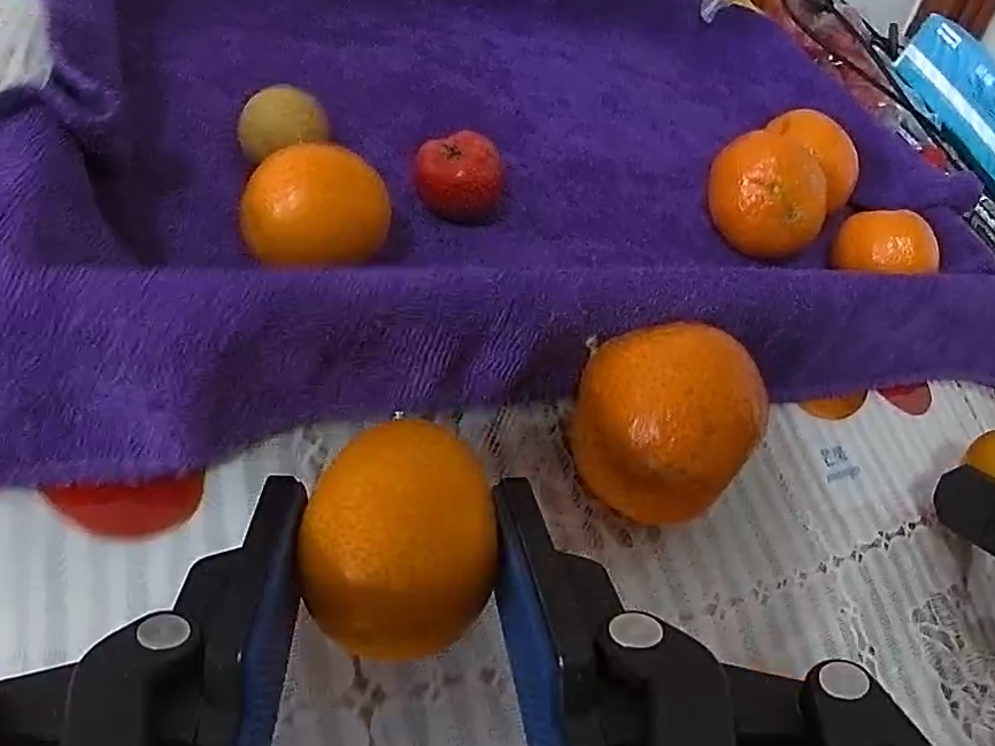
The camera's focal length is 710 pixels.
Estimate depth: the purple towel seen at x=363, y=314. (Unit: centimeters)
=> 12.6 centimeters
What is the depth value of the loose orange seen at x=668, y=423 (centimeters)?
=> 12.6 centimeters
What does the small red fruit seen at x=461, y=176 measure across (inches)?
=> 1.0 inches
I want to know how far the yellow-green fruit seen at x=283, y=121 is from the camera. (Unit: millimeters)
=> 178 millimeters
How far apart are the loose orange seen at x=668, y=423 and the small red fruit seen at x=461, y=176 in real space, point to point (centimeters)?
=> 8.6 centimeters
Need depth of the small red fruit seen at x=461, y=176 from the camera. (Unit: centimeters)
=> 18.1 centimeters
